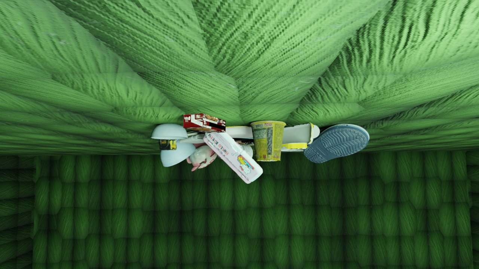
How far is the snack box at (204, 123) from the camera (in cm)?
86.5
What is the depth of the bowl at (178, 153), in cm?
139.9
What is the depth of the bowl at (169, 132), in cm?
99.4
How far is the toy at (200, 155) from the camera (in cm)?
145.0
